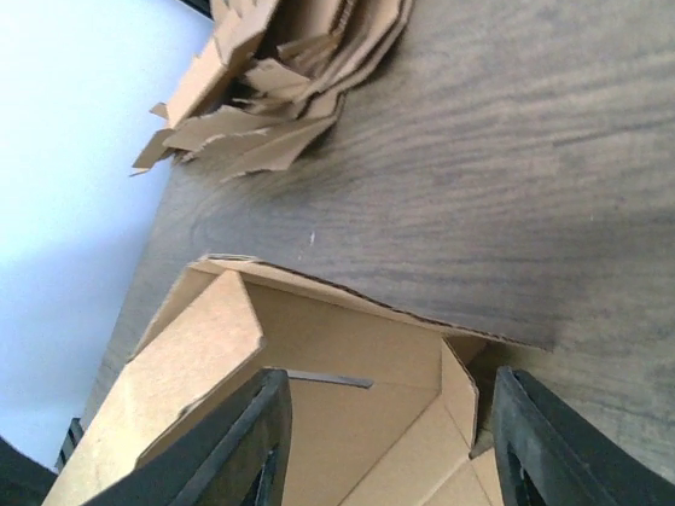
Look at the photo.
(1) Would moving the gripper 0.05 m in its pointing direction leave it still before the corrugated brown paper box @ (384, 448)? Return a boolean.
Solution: True
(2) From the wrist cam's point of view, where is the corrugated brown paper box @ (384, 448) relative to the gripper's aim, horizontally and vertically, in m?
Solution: left 0.002, down 0.109
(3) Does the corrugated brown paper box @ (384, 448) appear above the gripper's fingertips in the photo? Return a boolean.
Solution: False
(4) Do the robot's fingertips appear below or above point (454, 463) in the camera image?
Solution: Above
